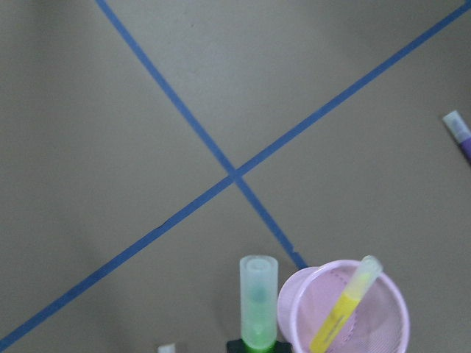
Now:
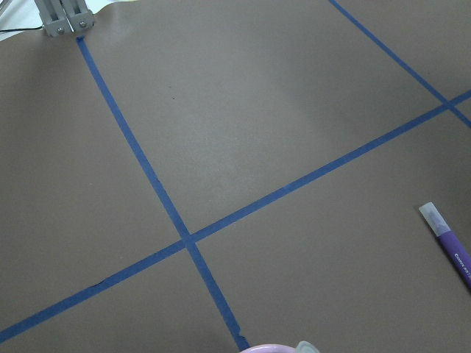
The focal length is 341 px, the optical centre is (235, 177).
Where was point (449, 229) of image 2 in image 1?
[470, 135]
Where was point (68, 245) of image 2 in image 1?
[124, 193]
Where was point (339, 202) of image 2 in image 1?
[369, 121]
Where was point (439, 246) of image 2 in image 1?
[461, 152]
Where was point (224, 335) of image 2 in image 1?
[283, 252]
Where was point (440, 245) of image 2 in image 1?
[462, 151]
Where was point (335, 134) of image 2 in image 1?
[359, 50]
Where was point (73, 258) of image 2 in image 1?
[133, 204]
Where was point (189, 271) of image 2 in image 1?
[242, 203]
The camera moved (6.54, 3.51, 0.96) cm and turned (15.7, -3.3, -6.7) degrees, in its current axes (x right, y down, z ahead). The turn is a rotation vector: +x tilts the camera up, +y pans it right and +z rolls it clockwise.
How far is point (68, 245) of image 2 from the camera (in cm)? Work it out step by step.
Same point in image 1: (124, 193)
Lens distortion: small
Corrected for the turn = (124, 193) rotated by (-15.7, 3.3, 6.7) degrees = (134, 276)
Parallax in x = 134 - 68 = 66 px
Pixels from centre = 134 - 235 = -101 px
Depth = (focal length * move right - pixels from centre * move ahead) / parallax = (341 * 6.54 - (-101) * 0.96) / 66 = (2230.14 - (-96.96)) / 66 = 2327.1 / 66 = 35.3 cm
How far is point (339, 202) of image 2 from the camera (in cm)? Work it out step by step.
Same point in image 1: (369, 121)
Lens distortion: small
Corrected for the turn = (369, 121) rotated by (-15.7, 3.3, 6.7) degrees = (392, 232)
Parallax in x = 392 - 339 = 53 px
Pixels from centre = 392 - 235 = 157 px
Depth = (focal length * move right - pixels from centre * move ahead) / parallax = (341 * 6.54 - 157 * 0.96) / 53 = (2230.14 - 150.72) / 53 = 2079.42 / 53 = 39.2 cm
